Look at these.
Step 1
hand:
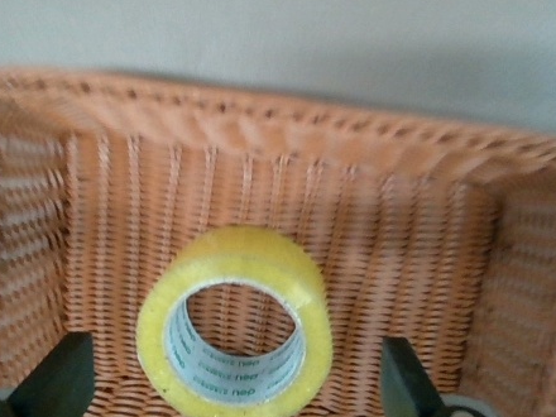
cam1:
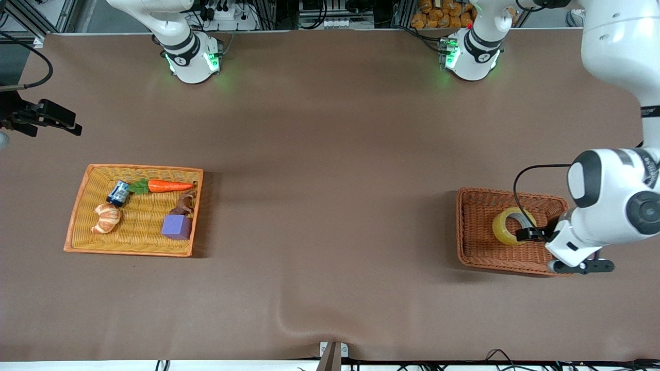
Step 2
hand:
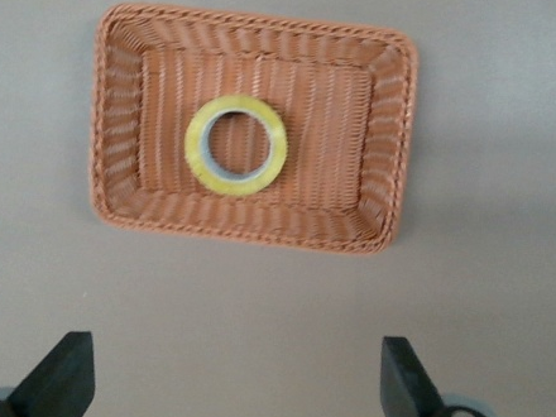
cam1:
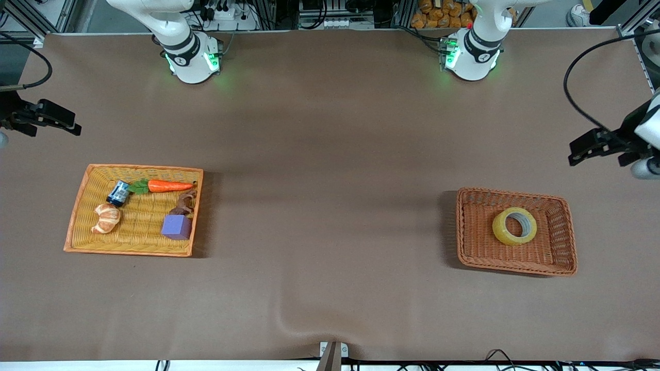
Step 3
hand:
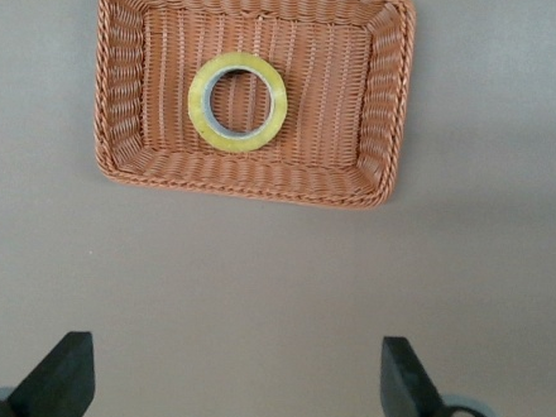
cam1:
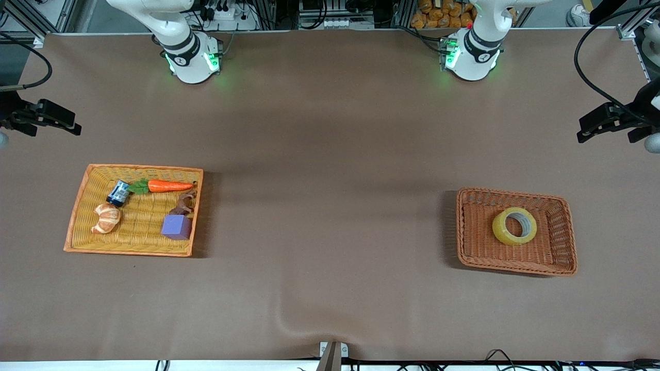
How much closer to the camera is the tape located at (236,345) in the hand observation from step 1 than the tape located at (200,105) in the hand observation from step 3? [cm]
19.8 centimeters.
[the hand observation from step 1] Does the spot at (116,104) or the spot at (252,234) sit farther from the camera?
The spot at (252,234).
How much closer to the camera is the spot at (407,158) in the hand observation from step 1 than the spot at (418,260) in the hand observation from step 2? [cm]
32.6 centimeters.
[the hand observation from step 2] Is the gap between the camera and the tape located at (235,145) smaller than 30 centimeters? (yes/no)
No.
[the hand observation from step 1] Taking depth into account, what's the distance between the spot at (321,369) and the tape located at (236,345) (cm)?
8.1 centimeters.
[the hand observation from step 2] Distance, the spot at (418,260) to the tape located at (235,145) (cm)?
26.8 centimeters.
